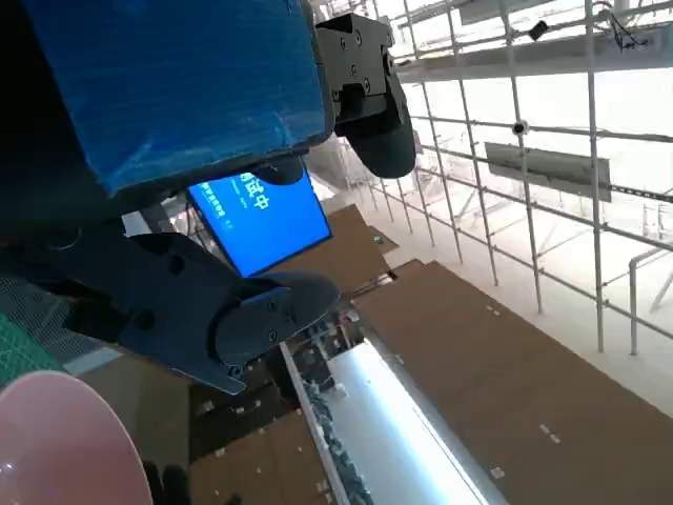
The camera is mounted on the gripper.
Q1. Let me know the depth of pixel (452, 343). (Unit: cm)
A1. 283

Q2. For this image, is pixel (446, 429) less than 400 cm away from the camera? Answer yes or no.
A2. Yes.

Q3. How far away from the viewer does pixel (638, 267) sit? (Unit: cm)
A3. 270

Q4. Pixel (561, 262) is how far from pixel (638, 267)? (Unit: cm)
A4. 61

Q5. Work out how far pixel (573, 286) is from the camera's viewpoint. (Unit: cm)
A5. 310

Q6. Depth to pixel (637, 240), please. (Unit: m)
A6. 2.66

